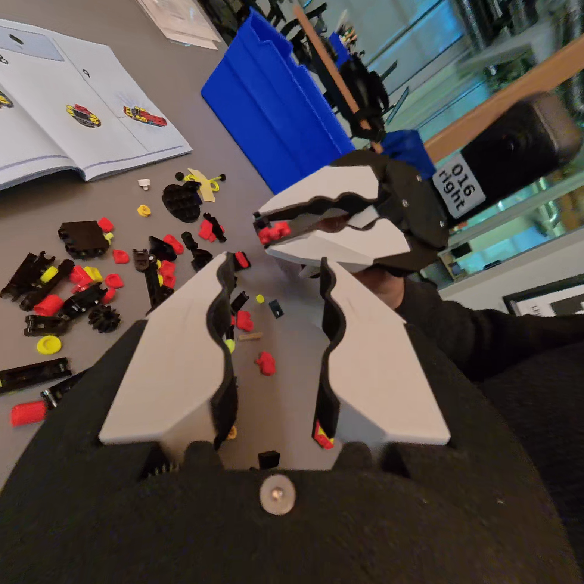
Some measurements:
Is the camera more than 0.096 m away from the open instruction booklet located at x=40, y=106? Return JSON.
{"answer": true}
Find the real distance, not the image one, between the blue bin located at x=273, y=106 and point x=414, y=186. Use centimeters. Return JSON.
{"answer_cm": 21.7}
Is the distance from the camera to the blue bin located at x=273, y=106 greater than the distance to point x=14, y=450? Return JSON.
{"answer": true}
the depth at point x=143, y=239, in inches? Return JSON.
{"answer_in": 7.6}
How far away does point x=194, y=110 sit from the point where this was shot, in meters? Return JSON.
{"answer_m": 0.333}
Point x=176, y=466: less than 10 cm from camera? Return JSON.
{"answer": true}
